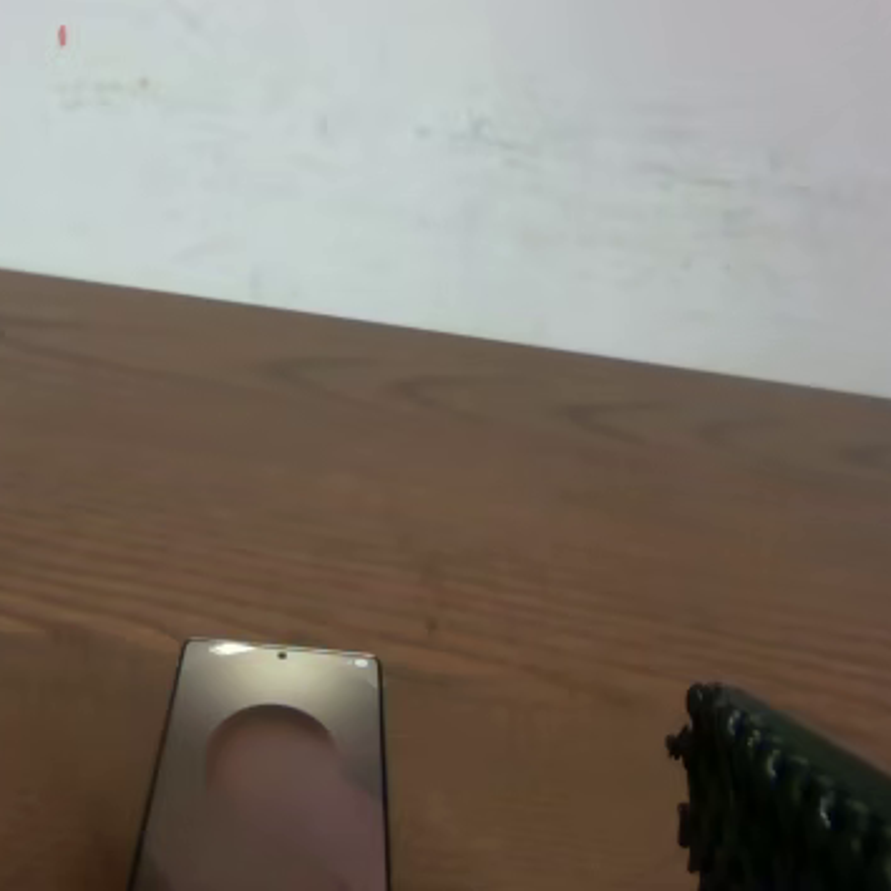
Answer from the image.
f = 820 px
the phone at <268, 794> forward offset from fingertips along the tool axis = 12.1cm
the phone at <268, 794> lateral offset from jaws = left by 2.1cm
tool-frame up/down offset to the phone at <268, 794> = down by 15.3cm
